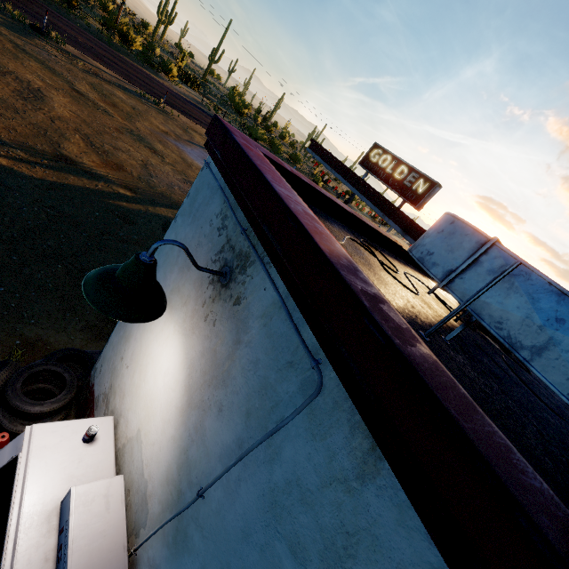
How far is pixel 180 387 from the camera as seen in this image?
6.66ft

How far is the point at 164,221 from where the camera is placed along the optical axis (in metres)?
9.41

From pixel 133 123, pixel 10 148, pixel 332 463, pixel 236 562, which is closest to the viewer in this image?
pixel 332 463

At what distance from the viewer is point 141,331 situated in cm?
279

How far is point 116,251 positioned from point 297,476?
7436mm

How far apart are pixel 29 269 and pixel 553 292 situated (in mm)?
7260

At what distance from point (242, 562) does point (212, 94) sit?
54147 millimetres

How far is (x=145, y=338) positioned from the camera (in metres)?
2.69

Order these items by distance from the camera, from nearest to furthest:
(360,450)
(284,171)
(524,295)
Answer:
(360,450)
(524,295)
(284,171)

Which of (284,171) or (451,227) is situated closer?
(451,227)

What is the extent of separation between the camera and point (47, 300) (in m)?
5.05

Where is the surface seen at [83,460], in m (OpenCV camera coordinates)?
(-1.73, 1.51, 2.44)

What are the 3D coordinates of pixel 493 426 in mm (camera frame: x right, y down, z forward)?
(697, 472, 948)

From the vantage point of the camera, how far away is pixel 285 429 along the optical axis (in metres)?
1.28

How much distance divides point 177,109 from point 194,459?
26.0 m

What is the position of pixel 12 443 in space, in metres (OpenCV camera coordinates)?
(-2.33, 1.36, 2.44)

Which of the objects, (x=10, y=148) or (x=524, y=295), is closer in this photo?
(x=524, y=295)

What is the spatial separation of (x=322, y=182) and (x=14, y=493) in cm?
4503

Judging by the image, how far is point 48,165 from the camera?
26.1ft

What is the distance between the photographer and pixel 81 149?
9.62m

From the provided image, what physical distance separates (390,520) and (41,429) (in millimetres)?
2882

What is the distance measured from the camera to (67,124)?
10250mm
